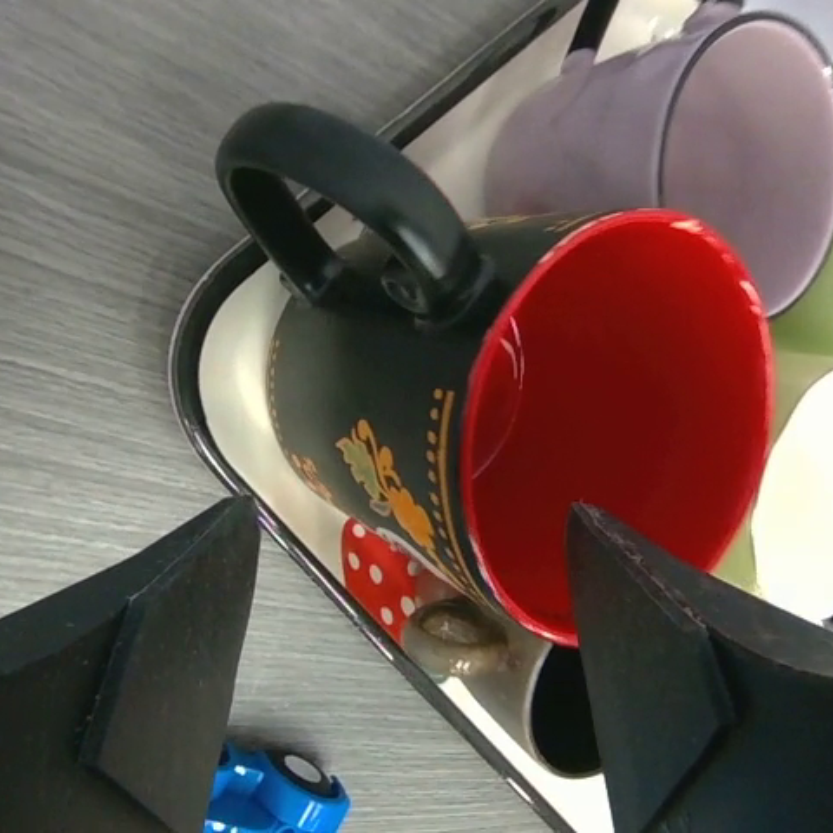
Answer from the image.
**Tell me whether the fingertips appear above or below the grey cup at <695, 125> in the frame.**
In the frame, the fingertips are below the grey cup at <695, 125>.

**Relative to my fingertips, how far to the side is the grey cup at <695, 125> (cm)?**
10.5 cm to the right, roughly.

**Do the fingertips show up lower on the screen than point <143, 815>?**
No.

